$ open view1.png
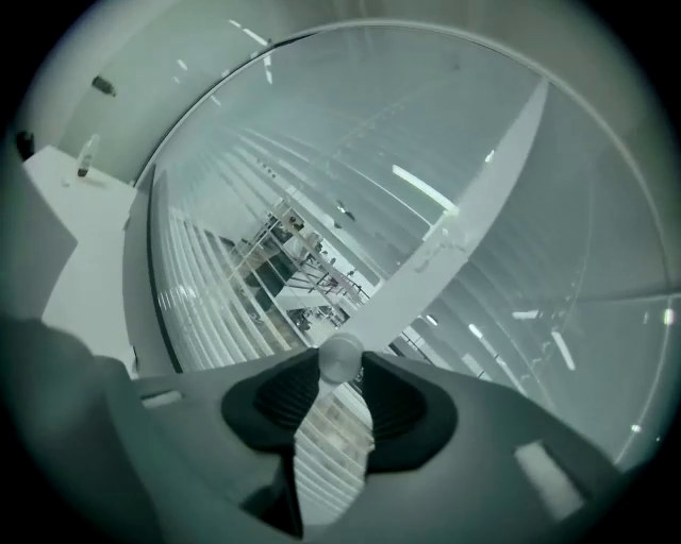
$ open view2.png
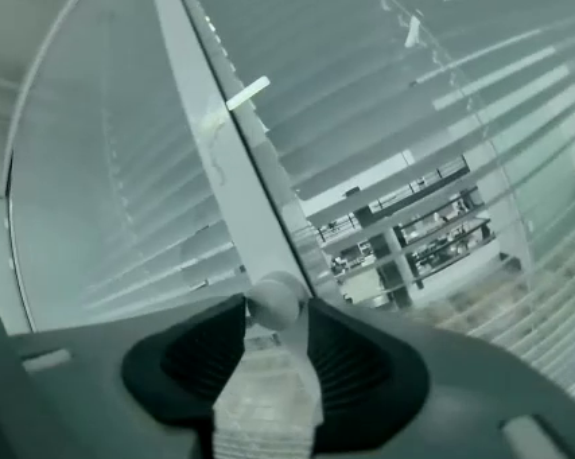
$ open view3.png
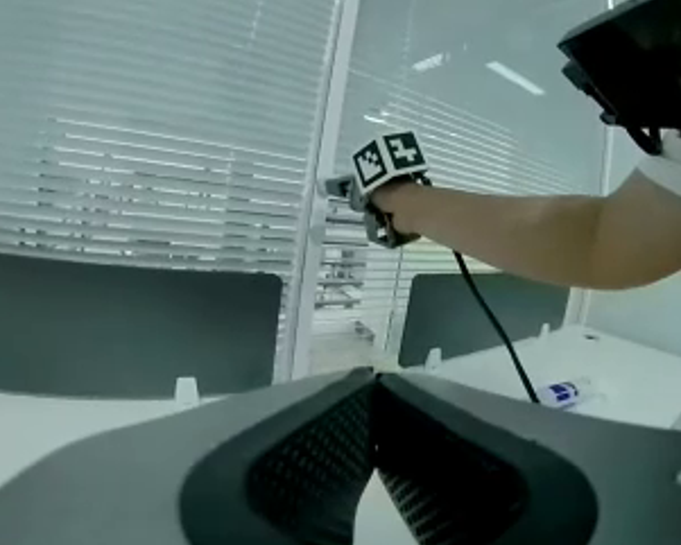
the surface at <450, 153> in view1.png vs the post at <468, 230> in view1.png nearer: the post at <468, 230> in view1.png
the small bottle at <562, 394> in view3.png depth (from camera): 65 centimeters
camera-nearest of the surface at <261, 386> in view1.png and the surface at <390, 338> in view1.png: the surface at <261, 386> in view1.png
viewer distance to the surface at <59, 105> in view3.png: 41 centimeters
